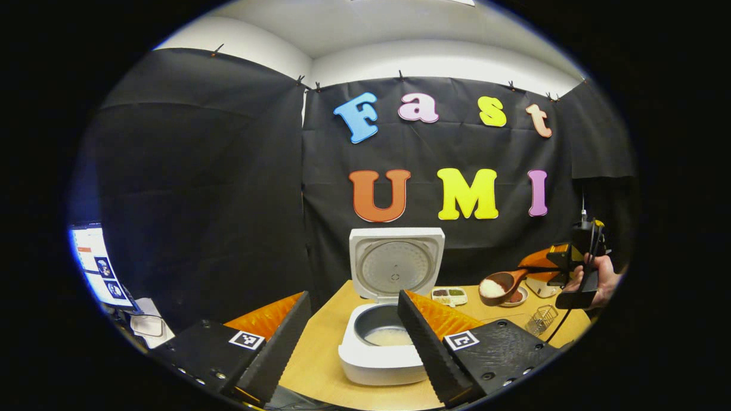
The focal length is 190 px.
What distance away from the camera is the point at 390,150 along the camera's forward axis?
38.93 inches

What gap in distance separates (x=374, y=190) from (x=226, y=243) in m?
0.777

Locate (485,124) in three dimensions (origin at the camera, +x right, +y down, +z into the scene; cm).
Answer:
(67.4, -52.3, 82.9)

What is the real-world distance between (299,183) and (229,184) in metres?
0.428

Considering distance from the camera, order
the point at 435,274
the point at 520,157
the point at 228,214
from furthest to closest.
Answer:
1. the point at 520,157
2. the point at 228,214
3. the point at 435,274

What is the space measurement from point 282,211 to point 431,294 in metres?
0.846

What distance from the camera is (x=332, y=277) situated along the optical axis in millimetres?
1055

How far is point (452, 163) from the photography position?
90.5cm

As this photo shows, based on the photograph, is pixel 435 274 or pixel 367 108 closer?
pixel 435 274

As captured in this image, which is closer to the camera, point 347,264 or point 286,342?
point 286,342

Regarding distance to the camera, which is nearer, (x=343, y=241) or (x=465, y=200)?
(x=465, y=200)

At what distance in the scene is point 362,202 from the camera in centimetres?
102.3

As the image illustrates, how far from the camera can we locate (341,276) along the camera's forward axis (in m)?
1.046

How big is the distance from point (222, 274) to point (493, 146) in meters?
1.482

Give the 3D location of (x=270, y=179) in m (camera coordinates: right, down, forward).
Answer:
(-0.458, -0.146, 0.838)

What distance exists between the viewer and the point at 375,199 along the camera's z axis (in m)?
1.010

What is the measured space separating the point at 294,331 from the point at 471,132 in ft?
3.706

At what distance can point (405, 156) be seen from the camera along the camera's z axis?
38.36 inches

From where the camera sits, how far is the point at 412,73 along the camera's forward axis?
0.932 meters

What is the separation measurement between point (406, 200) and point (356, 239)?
0.602m

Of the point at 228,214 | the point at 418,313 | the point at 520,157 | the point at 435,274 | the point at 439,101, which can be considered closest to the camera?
the point at 418,313

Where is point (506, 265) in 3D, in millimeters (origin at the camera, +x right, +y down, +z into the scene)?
(814, 381, 821)

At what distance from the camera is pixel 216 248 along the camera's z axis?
0.565m
